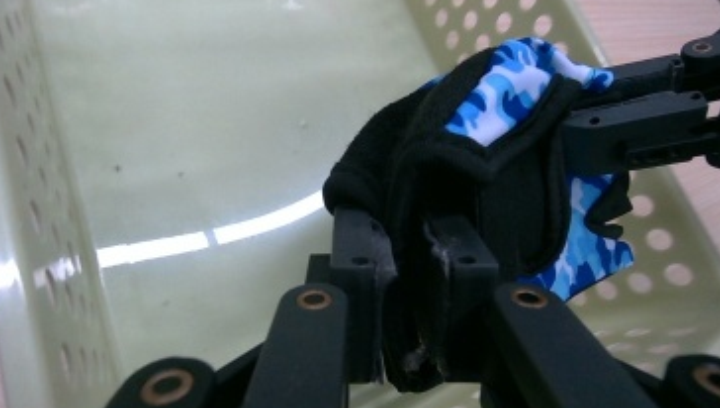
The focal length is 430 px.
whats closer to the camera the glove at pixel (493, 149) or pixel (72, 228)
the glove at pixel (493, 149)
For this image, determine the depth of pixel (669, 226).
around 16.8 cm
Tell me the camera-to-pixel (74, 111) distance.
around 16.2 cm
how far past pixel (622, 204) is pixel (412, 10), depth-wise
around 10.6 cm
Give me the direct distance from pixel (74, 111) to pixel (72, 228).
around 5.4 cm
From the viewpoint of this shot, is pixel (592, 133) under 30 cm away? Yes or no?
yes
